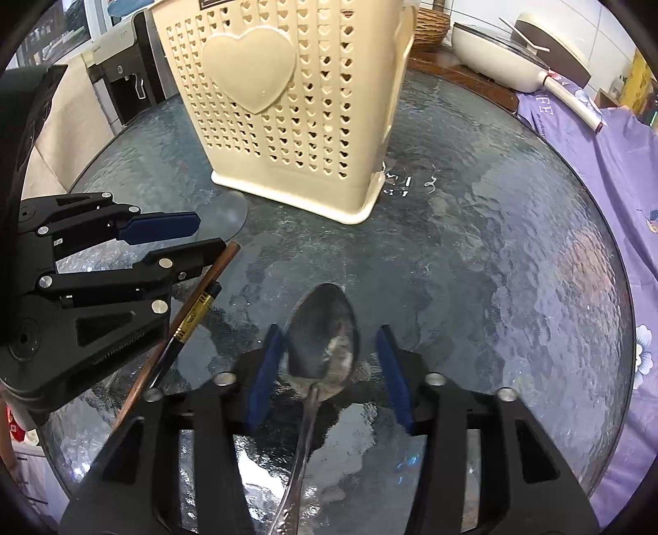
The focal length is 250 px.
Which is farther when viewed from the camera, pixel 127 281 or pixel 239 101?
pixel 239 101

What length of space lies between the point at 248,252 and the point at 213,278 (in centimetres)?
2.8

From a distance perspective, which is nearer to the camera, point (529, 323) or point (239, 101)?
point (239, 101)

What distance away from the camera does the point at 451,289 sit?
5.60 inches

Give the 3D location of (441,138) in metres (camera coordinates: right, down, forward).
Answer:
(0.120, -0.135, 0.227)

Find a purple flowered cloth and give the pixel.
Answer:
[617, 185]

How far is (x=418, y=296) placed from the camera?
0.140m

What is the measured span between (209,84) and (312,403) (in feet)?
0.579

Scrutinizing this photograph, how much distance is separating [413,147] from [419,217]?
9.3cm

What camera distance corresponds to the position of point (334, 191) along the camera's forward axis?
14.7cm

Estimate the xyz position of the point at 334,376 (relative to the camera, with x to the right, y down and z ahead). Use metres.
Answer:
(0.003, 0.053, 0.114)

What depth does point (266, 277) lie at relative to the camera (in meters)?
0.146

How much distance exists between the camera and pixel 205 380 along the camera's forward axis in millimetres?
115

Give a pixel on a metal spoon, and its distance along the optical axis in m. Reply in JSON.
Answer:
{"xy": [323, 342], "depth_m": 0.121}

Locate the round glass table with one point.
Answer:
(514, 268)

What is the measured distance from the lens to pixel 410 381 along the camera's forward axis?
0.076 meters

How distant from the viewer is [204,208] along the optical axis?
6.86 inches

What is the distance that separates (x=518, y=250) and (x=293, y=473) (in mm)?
212

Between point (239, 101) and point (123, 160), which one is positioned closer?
point (239, 101)

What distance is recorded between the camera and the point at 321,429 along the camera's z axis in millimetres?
105
